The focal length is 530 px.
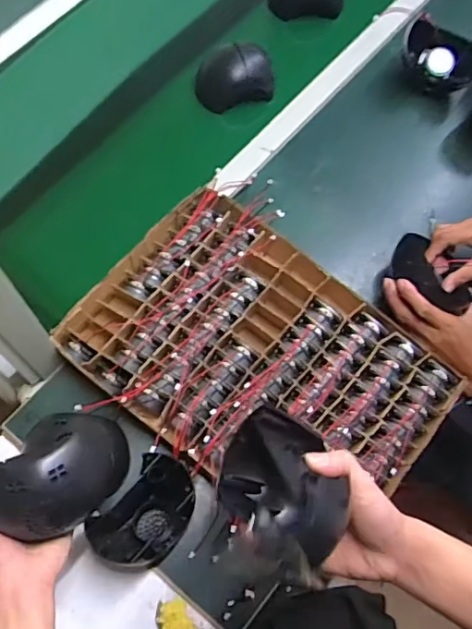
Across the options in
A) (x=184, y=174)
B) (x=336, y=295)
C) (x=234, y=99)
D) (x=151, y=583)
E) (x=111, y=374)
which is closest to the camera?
(x=151, y=583)

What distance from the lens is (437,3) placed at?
104.2 cm

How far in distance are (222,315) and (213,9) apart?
60.4 cm

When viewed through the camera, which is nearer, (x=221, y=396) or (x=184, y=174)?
(x=221, y=396)

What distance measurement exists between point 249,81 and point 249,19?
0.18 metres

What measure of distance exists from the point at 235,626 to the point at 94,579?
0.580ft

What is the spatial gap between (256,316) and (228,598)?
1.176 ft

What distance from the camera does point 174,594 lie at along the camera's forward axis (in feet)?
1.95

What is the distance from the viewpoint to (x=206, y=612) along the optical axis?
599 millimetres

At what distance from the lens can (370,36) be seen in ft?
3.25

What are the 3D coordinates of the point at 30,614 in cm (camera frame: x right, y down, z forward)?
(-16.9, 24.6, 40.7)

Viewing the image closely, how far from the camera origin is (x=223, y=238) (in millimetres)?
759

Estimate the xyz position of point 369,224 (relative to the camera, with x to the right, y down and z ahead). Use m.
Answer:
(0.246, -0.161, 1.015)

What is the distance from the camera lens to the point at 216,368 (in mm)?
681

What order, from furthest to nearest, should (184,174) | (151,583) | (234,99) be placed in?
1. (184,174)
2. (234,99)
3. (151,583)

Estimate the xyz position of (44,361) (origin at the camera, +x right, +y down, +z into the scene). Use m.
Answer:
(-0.245, 0.061, 0.672)

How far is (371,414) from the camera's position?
0.67 m

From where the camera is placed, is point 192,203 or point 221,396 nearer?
point 221,396

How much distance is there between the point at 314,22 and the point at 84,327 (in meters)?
0.70

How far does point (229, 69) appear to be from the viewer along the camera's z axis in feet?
2.92

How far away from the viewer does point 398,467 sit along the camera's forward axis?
646mm

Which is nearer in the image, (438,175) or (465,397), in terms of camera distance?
(465,397)

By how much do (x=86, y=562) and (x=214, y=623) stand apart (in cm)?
16.8
